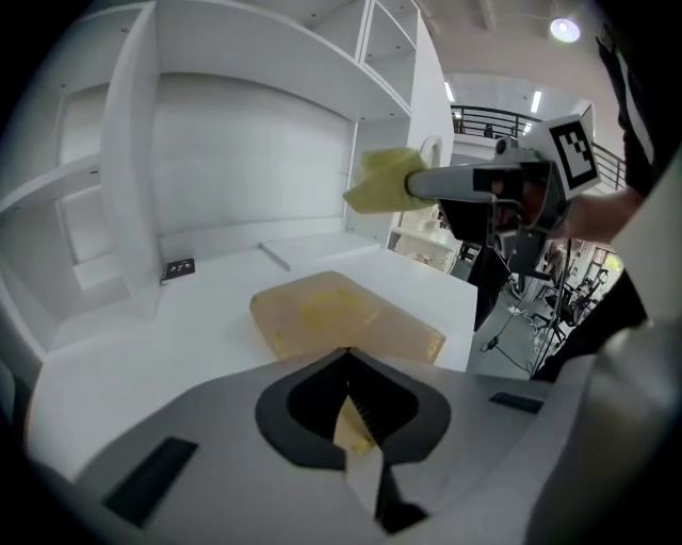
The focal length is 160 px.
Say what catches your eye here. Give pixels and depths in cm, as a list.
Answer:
- cloth [386,181]: 14.4 cm
- book [341,315]: 20.1 cm

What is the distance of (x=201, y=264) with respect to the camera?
13.39 inches

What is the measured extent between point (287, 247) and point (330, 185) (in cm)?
34.3

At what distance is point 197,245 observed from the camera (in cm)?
35.0

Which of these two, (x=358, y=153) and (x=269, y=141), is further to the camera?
(x=358, y=153)

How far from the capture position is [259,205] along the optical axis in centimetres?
46.0

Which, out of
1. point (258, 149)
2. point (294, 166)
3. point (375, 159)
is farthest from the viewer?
point (294, 166)

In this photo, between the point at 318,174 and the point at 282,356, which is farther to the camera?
the point at 318,174

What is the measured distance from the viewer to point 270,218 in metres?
0.501

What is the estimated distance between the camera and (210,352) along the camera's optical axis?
162 mm

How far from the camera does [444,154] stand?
147.1 cm

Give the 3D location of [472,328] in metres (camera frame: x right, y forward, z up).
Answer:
(0.264, 0.266, -0.116)

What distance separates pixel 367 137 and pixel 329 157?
0.583 feet

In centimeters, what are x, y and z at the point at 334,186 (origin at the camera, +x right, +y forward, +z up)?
(-3.8, 63.8, 36.1)

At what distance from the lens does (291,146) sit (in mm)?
443

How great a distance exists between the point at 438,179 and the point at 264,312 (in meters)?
0.241

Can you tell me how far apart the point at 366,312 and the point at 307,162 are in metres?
0.562

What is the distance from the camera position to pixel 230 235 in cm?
41.0
